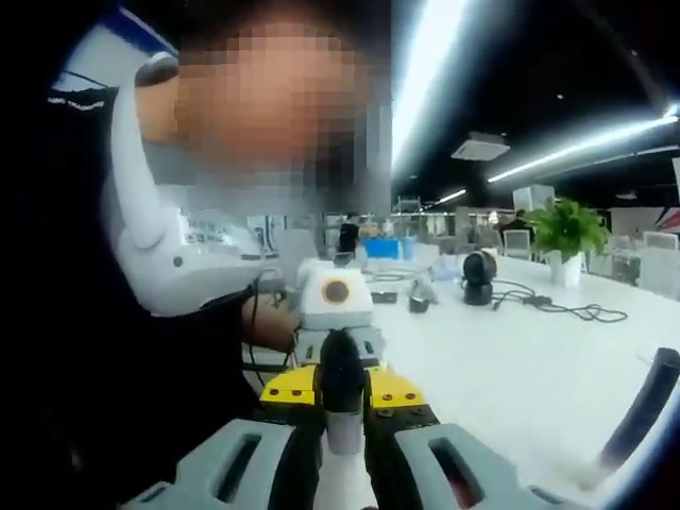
The actual distance between the surface at 428,108 and the surface at 485,384 is close to 346.9 centimeters.
Relative to the camera, the surface at 472,380 sits at a depth of 24.9 centimeters.
The distance between the camera and the surface at 397,322 comes out to 49.9 centimeters.
The distance of the surface at 443,97 from the surface at 472,380 is about 326.1 centimeters.
The range from the camera to the surface at 485,384 is 23.5 centimeters.
The distance between the camera and the surface at 429,351 comes out to 35.5 centimeters.
Looking through the camera, the surface at 490,405 is about 19.1 centimeters away.
